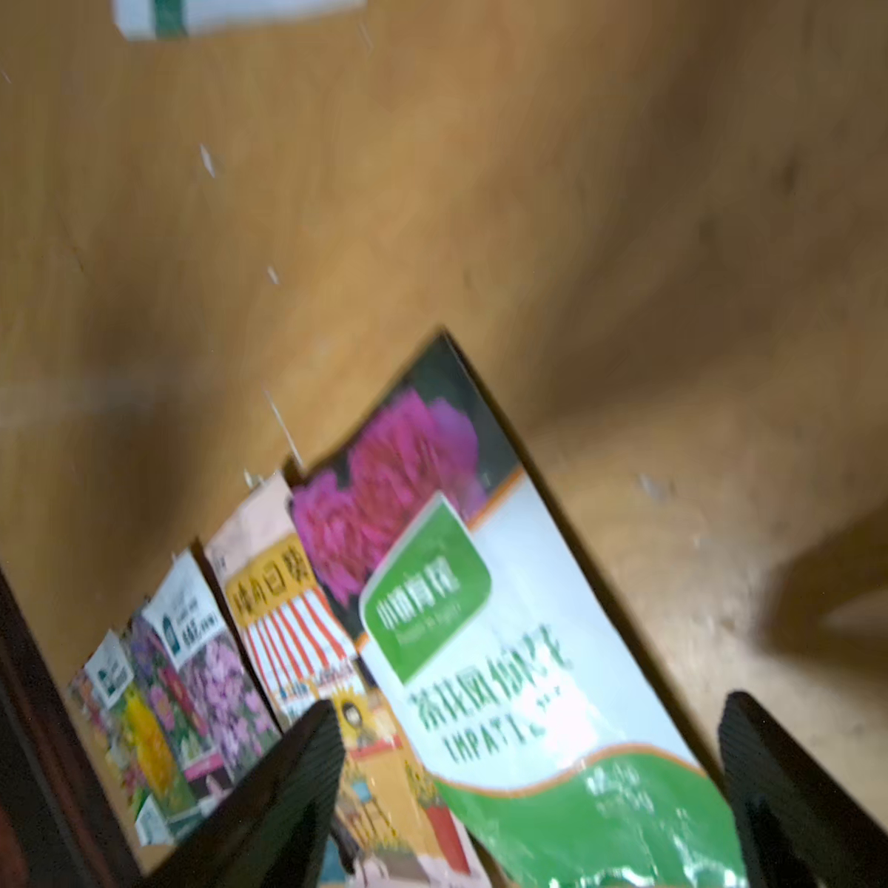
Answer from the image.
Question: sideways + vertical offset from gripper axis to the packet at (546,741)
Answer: Right: 0.007 meters; down: 0.049 meters.

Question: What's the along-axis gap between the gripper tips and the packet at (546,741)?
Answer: Roughly 0.030 meters.

